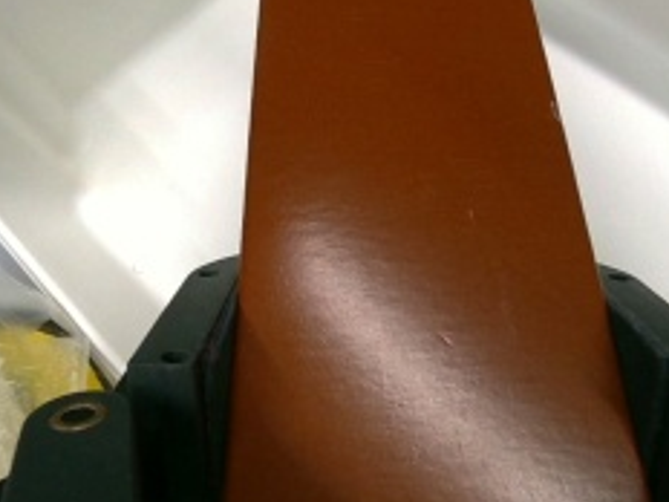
Query: Which is the closer of the two, the point at [4, 197] or the point at [661, 431]?
Result: The point at [661, 431] is nearer.
Query: Hey, which is nearer the camera, the point at [139, 191] or the point at [661, 390]?
Result: I'd say the point at [661, 390].
Query: Estimate the camera's range to the point at [387, 108].
Result: Depth: 9.8 centimeters.
Query: Compute the norm of the vector from the point at [661, 431] to the point at [612, 214].
Result: About 13.3 centimeters, straight-line.
Query: Hey, which is nearer the camera, the point at [165, 113] or the point at [612, 214]?
Result: the point at [612, 214]
